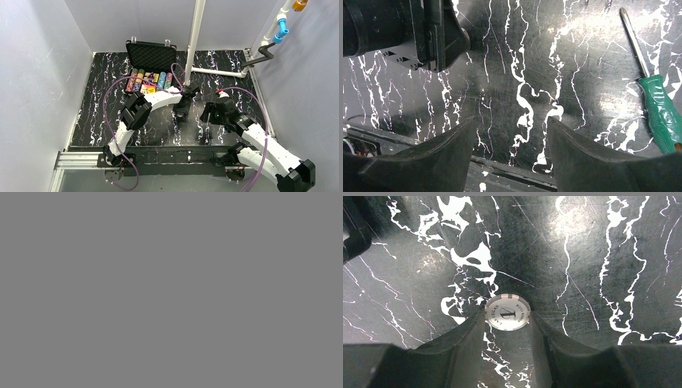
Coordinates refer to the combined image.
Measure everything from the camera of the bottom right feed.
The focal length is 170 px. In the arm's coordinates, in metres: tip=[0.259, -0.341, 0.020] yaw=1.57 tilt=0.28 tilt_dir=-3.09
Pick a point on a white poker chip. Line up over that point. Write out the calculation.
White poker chip: pixel (507, 312)
Spot straight below the gripper: (506, 314)
Offset right in the image: about 0.001 m
Offset up in the image: about 0.004 m
Image right, in the arm's axes = (cos(yaw), sin(yaw)) = (cos(1.57), sin(1.57)) = (0.001, 1.000)
Image up, in the arm's axes = (-sin(yaw), cos(yaw)) = (-1.000, 0.001)
Move = offset right * image right + offset up * image up = 0.001 * (0.001, 1.000) + 0.004 * (-1.000, 0.001) = (-0.004, 0.001) m
Goal = tip + move = (0.259, -0.341) + (-0.004, 0.001) = (0.255, -0.340) m
Length of the move = sqrt((-0.004)^2 + 0.001^2) = 0.004 m
Lined up before moving (within 0.02 m)? 0.004 < 0.02, so yes
